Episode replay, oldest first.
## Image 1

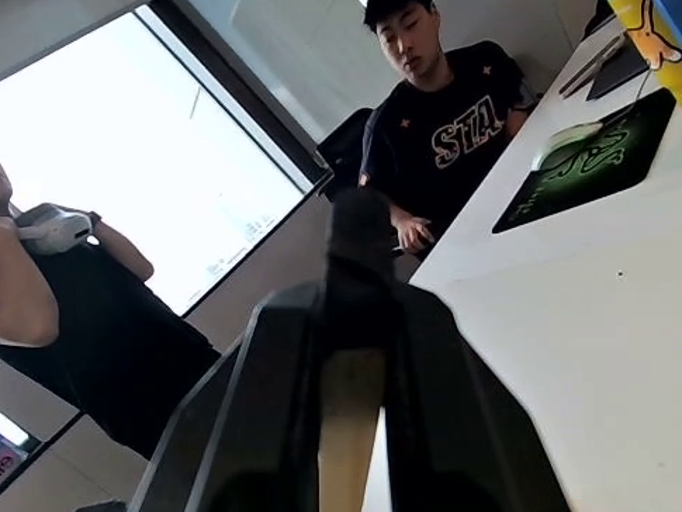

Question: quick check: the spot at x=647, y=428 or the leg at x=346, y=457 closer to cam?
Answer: the leg at x=346, y=457

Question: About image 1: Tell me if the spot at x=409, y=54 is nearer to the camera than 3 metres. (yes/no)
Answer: yes

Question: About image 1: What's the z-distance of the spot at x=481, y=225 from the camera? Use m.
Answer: approximately 0.79 metres

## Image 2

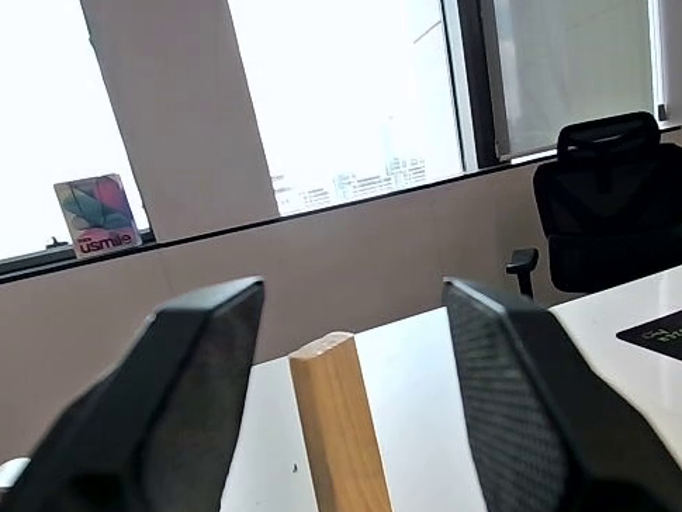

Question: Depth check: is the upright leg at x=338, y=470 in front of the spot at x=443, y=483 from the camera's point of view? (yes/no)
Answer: yes

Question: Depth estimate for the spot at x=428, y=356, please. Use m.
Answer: approximately 0.73 metres

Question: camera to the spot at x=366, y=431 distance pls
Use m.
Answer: approximately 0.22 metres

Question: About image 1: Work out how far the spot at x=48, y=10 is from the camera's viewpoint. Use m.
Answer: approximately 1.85 metres

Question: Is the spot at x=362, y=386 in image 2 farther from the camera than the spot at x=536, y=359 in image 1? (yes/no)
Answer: no

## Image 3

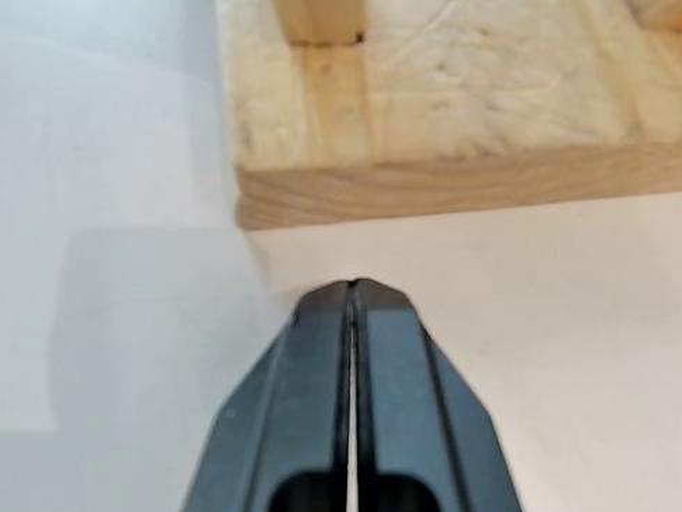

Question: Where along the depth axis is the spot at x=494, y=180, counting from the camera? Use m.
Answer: approximately 0.11 metres

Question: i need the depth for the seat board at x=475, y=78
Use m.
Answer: approximately 0.11 metres

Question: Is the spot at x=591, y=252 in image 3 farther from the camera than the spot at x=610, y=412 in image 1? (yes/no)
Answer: no

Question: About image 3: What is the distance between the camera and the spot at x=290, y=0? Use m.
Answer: approximately 0.09 metres

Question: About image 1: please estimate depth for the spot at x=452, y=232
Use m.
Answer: approximately 0.87 metres

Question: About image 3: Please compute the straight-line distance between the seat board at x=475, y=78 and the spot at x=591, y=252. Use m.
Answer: approximately 0.06 metres

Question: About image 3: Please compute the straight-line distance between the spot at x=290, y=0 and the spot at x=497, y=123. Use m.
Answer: approximately 0.05 metres

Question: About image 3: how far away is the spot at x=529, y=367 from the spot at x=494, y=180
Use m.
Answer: approximately 0.05 metres

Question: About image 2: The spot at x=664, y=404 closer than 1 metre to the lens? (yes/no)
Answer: yes

